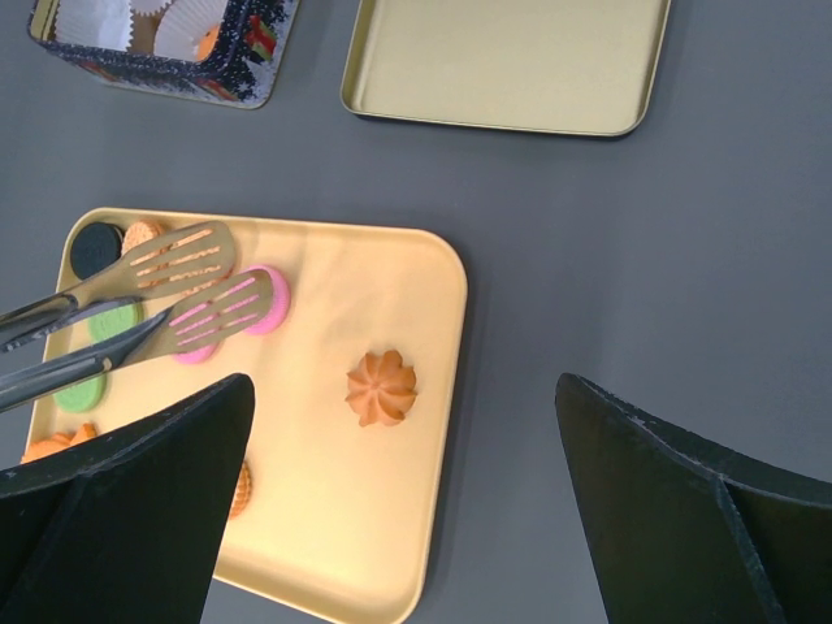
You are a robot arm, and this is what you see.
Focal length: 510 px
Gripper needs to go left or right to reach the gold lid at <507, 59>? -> Right.
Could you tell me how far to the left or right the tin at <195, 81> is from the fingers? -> 13.6 centimeters left.
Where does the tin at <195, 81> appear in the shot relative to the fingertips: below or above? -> Above.
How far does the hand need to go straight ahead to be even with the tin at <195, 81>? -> 24.2 centimeters.
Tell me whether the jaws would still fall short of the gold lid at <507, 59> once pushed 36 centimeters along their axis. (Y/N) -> N.
